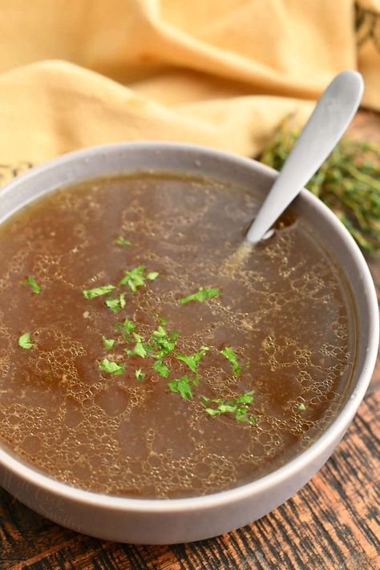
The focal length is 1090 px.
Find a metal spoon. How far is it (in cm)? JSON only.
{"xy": [311, 149], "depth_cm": 47.5}
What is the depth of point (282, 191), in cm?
47.1
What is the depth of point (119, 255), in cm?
46.2
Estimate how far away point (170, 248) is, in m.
0.47
